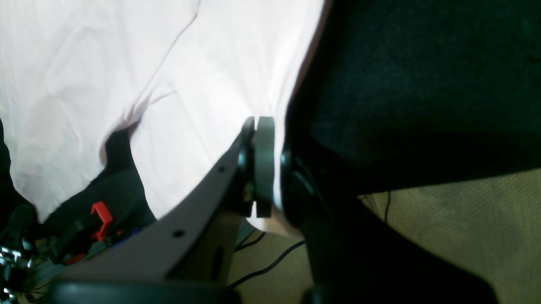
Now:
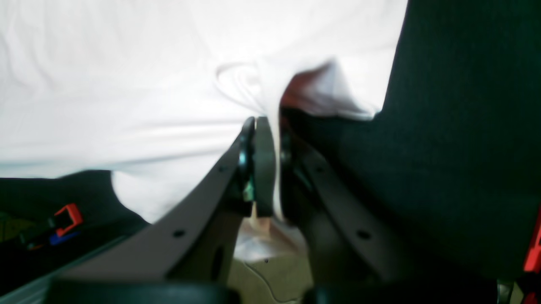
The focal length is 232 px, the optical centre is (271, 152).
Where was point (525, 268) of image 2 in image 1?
out of view
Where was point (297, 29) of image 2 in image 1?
out of view
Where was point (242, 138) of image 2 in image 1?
on the gripper
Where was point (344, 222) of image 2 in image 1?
on the gripper
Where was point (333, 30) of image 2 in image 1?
out of view
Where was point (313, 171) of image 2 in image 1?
on the gripper
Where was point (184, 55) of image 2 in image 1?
out of view
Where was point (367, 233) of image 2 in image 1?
on the gripper
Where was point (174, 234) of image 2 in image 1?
on the gripper
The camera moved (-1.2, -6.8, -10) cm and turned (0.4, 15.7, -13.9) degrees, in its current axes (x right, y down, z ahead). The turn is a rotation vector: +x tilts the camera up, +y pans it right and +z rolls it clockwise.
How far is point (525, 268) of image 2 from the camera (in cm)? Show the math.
Match in image 1: out of view, so can't triangulate
Depth by eye: about 14.9 cm
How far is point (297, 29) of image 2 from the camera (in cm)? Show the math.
Match in image 1: out of view, so can't triangulate
Depth by eye: about 15.7 cm
